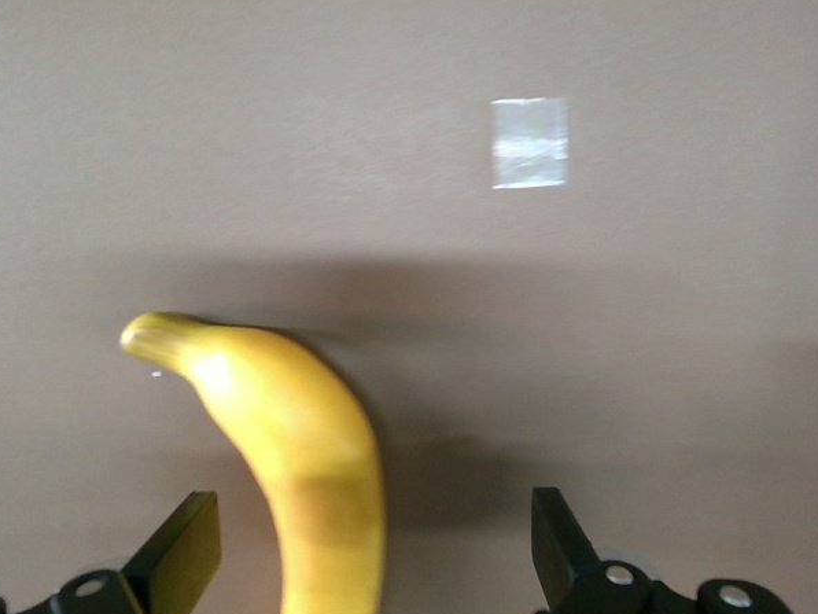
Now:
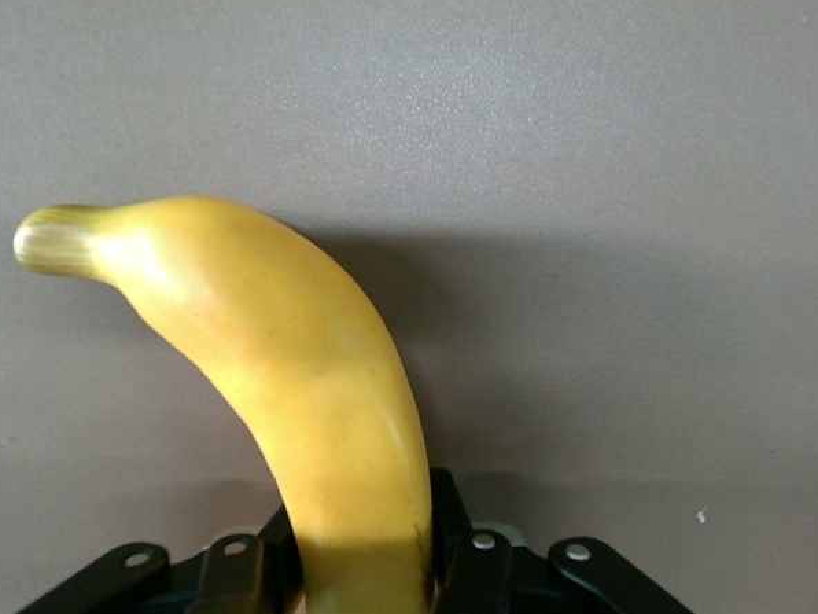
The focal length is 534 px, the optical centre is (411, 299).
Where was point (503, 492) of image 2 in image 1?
[421, 563]
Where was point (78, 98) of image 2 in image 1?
[113, 290]
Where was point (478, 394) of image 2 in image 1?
[399, 492]
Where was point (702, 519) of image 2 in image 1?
hidden
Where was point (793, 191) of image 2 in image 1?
[622, 346]
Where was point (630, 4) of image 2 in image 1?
[496, 223]
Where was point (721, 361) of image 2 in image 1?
[579, 466]
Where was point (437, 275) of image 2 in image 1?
[366, 408]
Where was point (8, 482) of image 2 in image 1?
[56, 558]
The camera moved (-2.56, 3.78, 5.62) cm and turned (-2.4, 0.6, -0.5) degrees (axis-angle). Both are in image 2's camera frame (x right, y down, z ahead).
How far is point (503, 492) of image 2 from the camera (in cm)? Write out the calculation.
Same point in image 1: (421, 563)
Lens distortion: small
Corrected for the turn = (421, 563) rotated by (2.4, -0.6, 0.5) degrees = (413, 536)
Parallax in x = 413 - 503 = -90 px
Pixels from centre = 413 - 411 = 2 px
Depth = (focal length * move right - pixels from centre * move ahead) / parallax = (534 * (-2.56) - 2 * 5.62) / (-90) = (-1367.04 - 11.24) / (-90) = -1378.28 / (-90) = 15.3 cm
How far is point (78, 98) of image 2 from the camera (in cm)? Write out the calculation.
Same point in image 1: (113, 290)
Lens distortion: small
Corrected for the turn = (113, 290) rotated by (2.4, -0.6, 0.5) degrees = (105, 265)
Parallax in y = 265 - 98 = 167 px
Pixels from centre = 265 - 299 = -34 px
Depth = (focal length * move down - pixels from centre * move ahead) / parallax = (534 * 3.78 - (-34) * 5.62) / 167 = (2018.52 - (-191.08)) / 167 = 2209.6 / 167 = 13.2 cm
